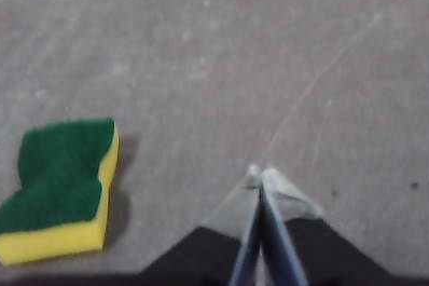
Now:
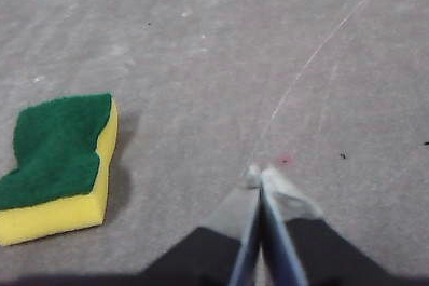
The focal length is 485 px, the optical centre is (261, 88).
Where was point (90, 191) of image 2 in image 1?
[91, 218]
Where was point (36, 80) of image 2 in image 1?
[38, 95]
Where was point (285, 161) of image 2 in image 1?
hidden
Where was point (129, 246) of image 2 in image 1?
hidden
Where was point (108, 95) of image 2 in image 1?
[110, 120]
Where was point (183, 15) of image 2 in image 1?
[184, 37]
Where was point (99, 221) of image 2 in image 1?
[99, 247]
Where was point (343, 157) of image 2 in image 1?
[334, 194]
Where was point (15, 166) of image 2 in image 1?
[19, 188]
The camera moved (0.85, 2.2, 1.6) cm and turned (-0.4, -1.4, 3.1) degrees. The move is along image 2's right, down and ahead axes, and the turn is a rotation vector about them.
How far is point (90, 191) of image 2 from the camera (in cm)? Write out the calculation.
Same point in image 1: (91, 218)
Lens distortion: small
With the camera's turn undone = (91, 218) rotated by (0.4, 1.4, -3.1) degrees = (112, 222)
Disparity in y = 222 - 191 = 31 px
Pixels from centre = 222 - 88 = 134 px
Depth = (focal length · move down - pixels from centre · move ahead) / disparity = (485 · 2.2 - 134 · 1.6) / 31 = (1067 - 214.4) / 31 = 852.6 / 31 = 27.5 cm
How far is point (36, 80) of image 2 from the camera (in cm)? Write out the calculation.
Same point in image 1: (38, 95)
Lens distortion: small
With the camera's turn undone = (38, 95) rotated by (0.4, 1.4, -3.1) degrees = (53, 103)
Disparity in y = 103 - 80 = 23 px
Pixels from centre = 103 - 88 = 15 px
Depth = (focal length · move down - pixels from centre · move ahead) / disparity = (485 · 2.2 - 15 · 1.6) / 23 = (1067 - 24) / 23 = 1043 / 23 = 45.3 cm
